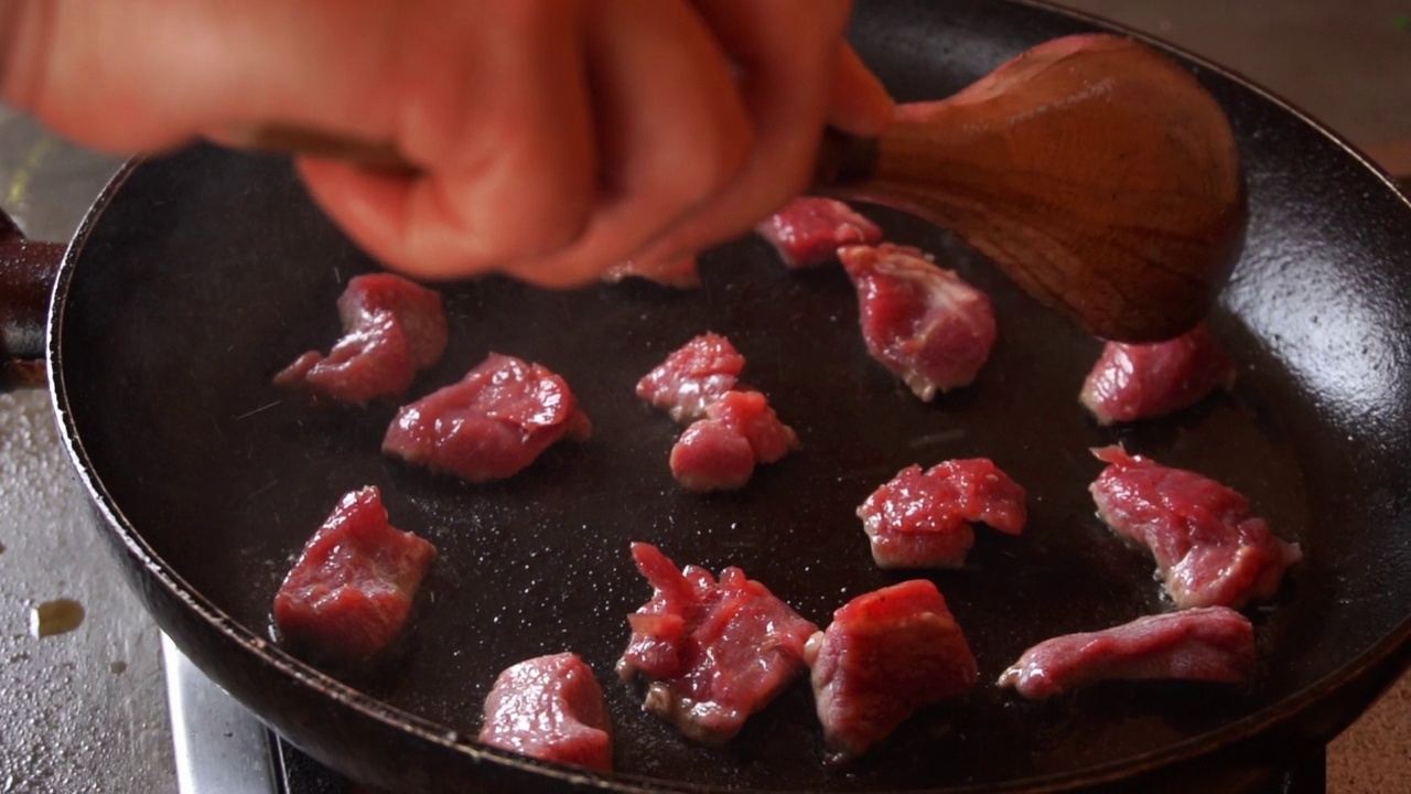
[request] Find the distance between the wooden spatula at (1047, 176) and the piece of meat with fat at (1140, 654).
[reply] ~10.3 centimeters
[request] Report the depth value at the piece of meat with fat at (1140, 654).
[reply] ~39.5 centimeters
